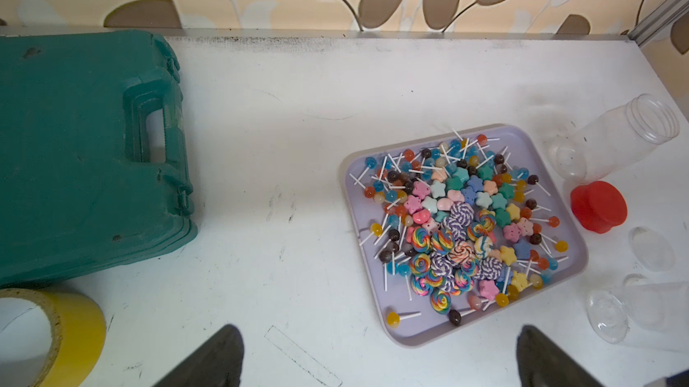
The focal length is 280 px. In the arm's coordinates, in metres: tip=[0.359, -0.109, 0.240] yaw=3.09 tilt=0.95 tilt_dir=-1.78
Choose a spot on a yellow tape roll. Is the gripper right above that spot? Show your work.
Yellow tape roll: pixel (75, 317)
Where the gripper would land: (333, 335)
Gap right in the image: about -0.219 m
Gap up in the image: about 0.013 m
Image right, in the arm's axes = (cos(yaw), sin(yaw)) = (cos(3.09), sin(3.09)) = (-0.999, 0.052)
Image up, in the arm's axes = (-sin(yaw), cos(yaw)) = (-0.052, -0.999)
Move = gap right * image right + gap up * image up = -0.219 * (-0.999, 0.052) + 0.013 * (-0.052, -0.999) = (0.218, -0.024) m
New position = tip + move = (0.359, -0.109) + (0.218, -0.024) = (0.577, -0.133) m
Distance to move = sqrt(0.218^2 + (-0.024)^2) = 0.219 m
Lined up (within 0.02 m)? 0.219 >= 0.02, so no
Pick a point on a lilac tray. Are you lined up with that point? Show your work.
Lilac tray: pixel (421, 330)
Where the gripper would land: (333, 335)
Gap right in the image: about 0.098 m
Gap up in the image: about 0.005 m
Image right, in the arm's axes = (cos(yaw), sin(yaw)) = (cos(3.09), sin(3.09)) = (-0.999, 0.052)
Image up, in the arm's axes = (-sin(yaw), cos(yaw)) = (-0.052, -0.999)
Move = gap right * image right + gap up * image up = 0.098 * (-0.999, 0.052) + 0.005 * (-0.052, -0.999) = (-0.098, 0.000) m
New position = tip + move = (0.359, -0.109) + (-0.098, 0.000) = (0.261, -0.109) m
Distance to move = sqrt((-0.098)^2 + 0.000^2) = 0.098 m
Lined up (within 0.02 m)? 0.098 >= 0.02, so no
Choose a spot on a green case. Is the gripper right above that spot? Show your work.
Green case: pixel (86, 208)
Where the gripper would land: (333, 335)
Gap right in the image: about -0.226 m
Gap up in the image: about 0.093 m
Image right, in the arm's axes = (cos(yaw), sin(yaw)) = (cos(3.09), sin(3.09)) = (-0.999, 0.052)
Image up, in the arm's axes = (-sin(yaw), cos(yaw)) = (-0.052, -0.999)
Move = gap right * image right + gap up * image up = -0.226 * (-0.999, 0.052) + 0.093 * (-0.052, -0.999) = (0.221, -0.105) m
New position = tip + move = (0.359, -0.109) + (0.221, -0.105) = (0.580, -0.214) m
Distance to move = sqrt(0.221^2 + (-0.105)^2) = 0.245 m
Lined up (within 0.02 m)? 0.245 >= 0.02, so no
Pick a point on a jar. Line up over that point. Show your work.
Jar: pixel (638, 126)
Where the gripper would land: (333, 335)
Gap right in the image: about 0.343 m
Gap up in the image: about 0.214 m
Image right, in the arm's axes = (cos(yaw), sin(yaw)) = (cos(3.09), sin(3.09)) = (-0.999, 0.052)
Image up, in the arm's axes = (-sin(yaw), cos(yaw)) = (-0.052, -0.999)
Move = gap right * image right + gap up * image up = 0.343 * (-0.999, 0.052) + 0.214 * (-0.052, -0.999) = (-0.354, -0.196) m
New position = tip + move = (0.359, -0.109) + (-0.354, -0.196) = (0.005, -0.305) m
Distance to move = sqrt((-0.354)^2 + (-0.196)^2) = 0.405 m
Lined up before the move (within 0.02 m)? 0.405 >= 0.02, so no
